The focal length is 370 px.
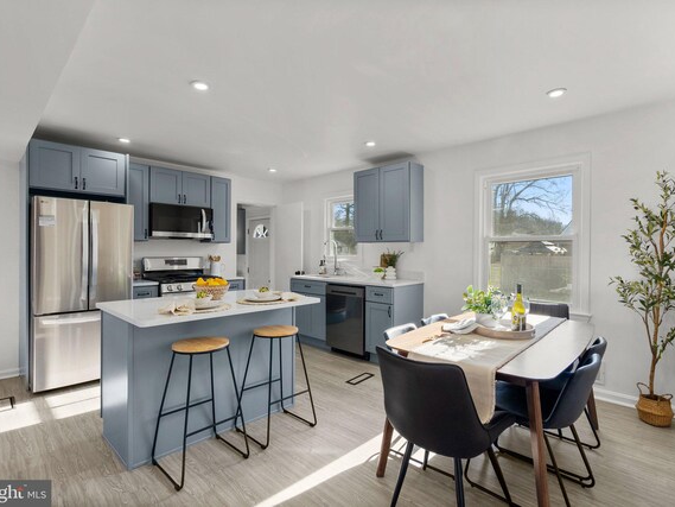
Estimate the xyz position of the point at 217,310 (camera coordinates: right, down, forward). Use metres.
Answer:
(-0.79, 0.38, 2.45)

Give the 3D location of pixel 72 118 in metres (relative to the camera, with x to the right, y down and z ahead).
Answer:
(-2.42, -1.24, 3.45)

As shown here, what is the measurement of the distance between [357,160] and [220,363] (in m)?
3.29

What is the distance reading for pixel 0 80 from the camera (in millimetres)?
2109

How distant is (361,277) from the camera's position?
5.28 metres

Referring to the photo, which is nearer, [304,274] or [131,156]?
[131,156]

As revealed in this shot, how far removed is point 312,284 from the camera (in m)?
5.10

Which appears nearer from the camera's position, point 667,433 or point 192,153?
point 667,433

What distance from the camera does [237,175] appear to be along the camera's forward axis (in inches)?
232

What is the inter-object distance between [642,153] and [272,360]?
353 cm

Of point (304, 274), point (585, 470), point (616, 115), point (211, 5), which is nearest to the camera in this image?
point (211, 5)

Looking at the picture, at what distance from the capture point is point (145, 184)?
4512 millimetres

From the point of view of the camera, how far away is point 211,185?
16.8 ft

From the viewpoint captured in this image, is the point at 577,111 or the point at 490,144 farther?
the point at 490,144

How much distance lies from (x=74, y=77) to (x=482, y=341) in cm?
328

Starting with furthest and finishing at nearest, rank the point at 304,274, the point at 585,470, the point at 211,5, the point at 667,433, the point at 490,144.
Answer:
the point at 304,274
the point at 490,144
the point at 667,433
the point at 585,470
the point at 211,5

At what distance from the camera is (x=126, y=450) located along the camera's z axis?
229 centimetres

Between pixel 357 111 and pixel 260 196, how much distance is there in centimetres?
335

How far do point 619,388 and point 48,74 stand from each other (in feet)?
15.5

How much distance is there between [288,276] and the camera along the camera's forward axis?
608 centimetres

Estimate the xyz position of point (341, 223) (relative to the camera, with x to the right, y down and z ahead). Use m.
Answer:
(0.06, -0.46, 5.71)

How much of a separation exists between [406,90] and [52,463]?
347 cm

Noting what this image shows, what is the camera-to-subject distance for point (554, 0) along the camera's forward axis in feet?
5.84
